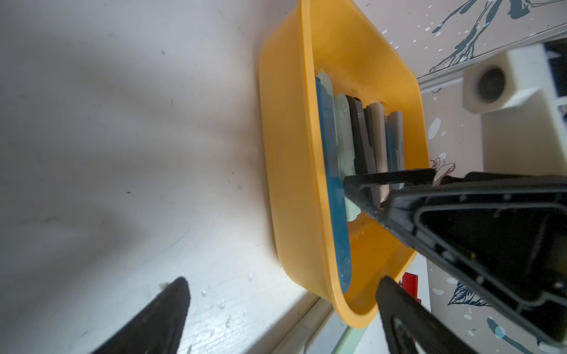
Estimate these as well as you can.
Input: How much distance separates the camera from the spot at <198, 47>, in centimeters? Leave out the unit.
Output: 14.8
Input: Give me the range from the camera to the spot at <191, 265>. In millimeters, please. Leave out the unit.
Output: 132
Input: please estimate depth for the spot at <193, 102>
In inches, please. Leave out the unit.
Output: 5.6
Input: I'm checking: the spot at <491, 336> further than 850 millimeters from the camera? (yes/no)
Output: no
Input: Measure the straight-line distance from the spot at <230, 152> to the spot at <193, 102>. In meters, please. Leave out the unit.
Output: 0.042
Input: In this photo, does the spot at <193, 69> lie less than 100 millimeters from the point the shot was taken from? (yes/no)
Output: no
